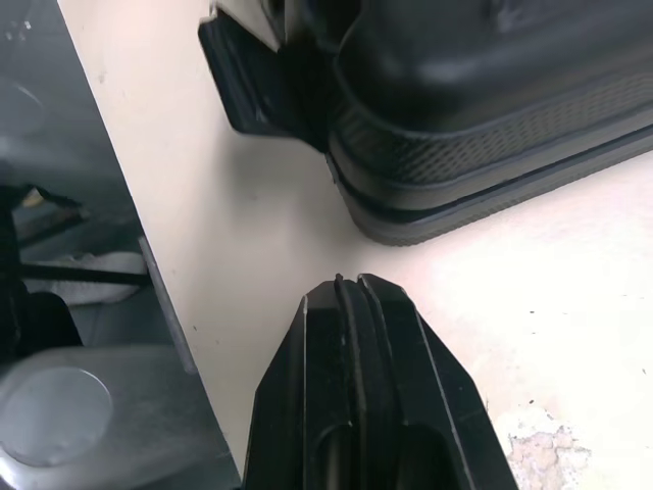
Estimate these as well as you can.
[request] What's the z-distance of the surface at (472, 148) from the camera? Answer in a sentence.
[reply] Relative to the camera, the surface at (472, 148) sits at a depth of 7 cm.
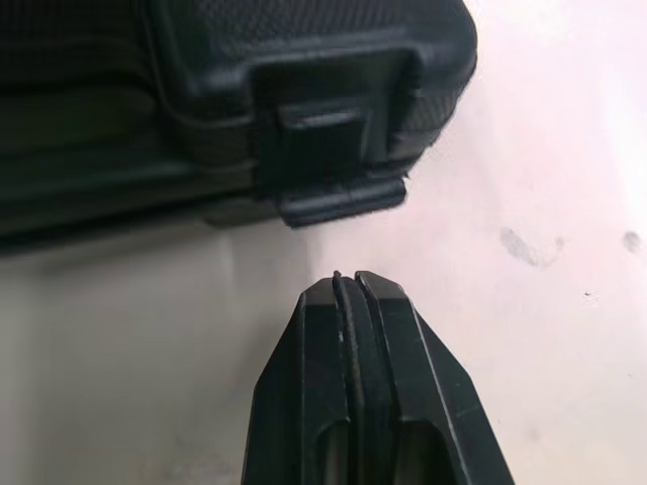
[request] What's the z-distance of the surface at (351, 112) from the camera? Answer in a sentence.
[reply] Relative to the camera, the surface at (351, 112) sits at a depth of 7 cm.
